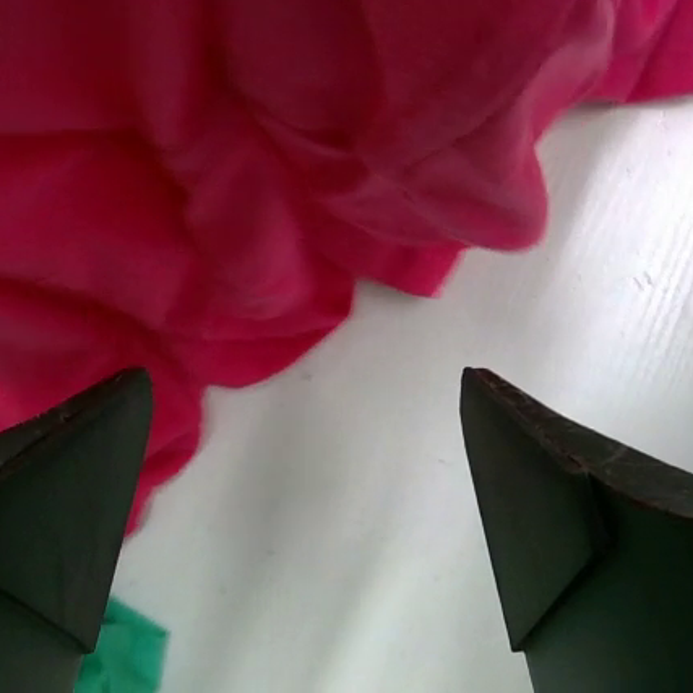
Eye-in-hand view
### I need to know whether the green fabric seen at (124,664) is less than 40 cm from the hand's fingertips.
yes

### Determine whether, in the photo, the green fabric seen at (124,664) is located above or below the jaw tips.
below

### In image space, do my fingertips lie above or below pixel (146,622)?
above

